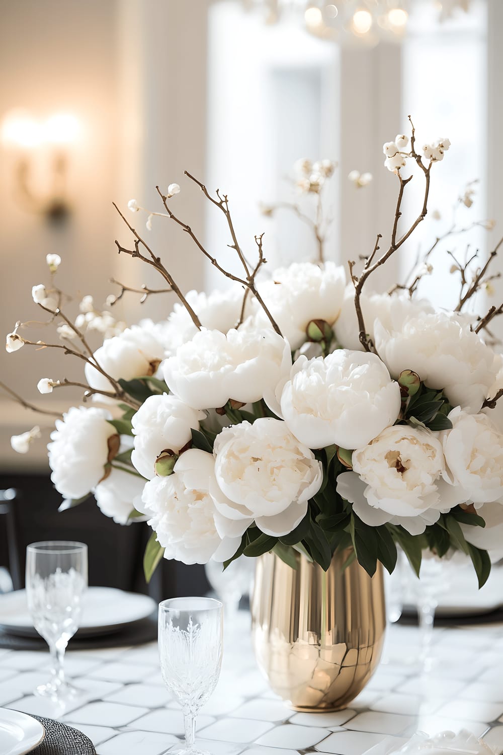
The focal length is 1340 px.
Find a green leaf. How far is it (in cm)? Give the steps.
Location: (363, 544)
Edges: (353, 512), (372, 576)
Apparent size = √((372 − 353)² + (576 − 512)²) = 67 px
Actual size ≈ 7.3 cm
Depth = focal length × actual size / apparent size = 1340 × 7.3 / 67 = 146.0 cm
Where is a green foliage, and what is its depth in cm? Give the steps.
Location: (152, 556)
Edges: (147, 581), (155, 532)
Apparent size = √((155 − 147)² + (581 − 532)²) = 50 px
Actual size ≈ 6.2 cm
Depth = focal length × actual size / apparent size = 1340 × 6.2 / 50 = 166.2 cm
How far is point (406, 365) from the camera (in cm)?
143.9
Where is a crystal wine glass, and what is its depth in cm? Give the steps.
Location: (57, 602)
Edges: (57, 540), (57, 700)
Apparent size = 700 − 540 = 160 px
Actual size ≈ 20.1 cm
Depth = focal length × actual size / apparent size = 1340 × 20.1 / 160 = 168.3 cm
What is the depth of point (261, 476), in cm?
138.0
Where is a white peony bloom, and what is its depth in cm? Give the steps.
Location: (227, 367)
Edges: (165, 379), (290, 353)
Apparent size = √((290 − 165)² + (379 − 353)²) = 128 px
Actual size ≈ 13.7 cm
Depth = focal length × actual size / apparent size = 1340 × 13.7 / 128 = 143.4 cm
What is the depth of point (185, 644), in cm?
143.0
